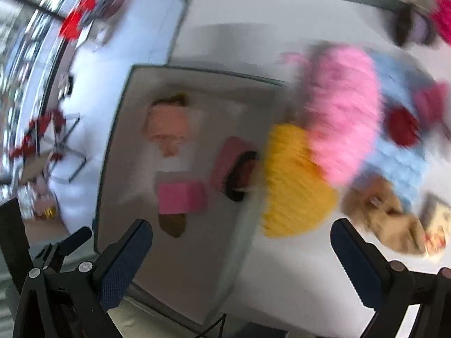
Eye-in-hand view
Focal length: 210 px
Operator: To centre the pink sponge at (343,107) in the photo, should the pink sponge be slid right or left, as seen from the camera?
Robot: left
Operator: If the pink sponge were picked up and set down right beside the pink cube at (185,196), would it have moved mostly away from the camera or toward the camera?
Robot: away from the camera
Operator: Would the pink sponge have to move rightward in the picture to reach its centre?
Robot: no
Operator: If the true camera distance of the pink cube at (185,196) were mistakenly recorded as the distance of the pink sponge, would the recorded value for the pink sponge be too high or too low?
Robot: too high
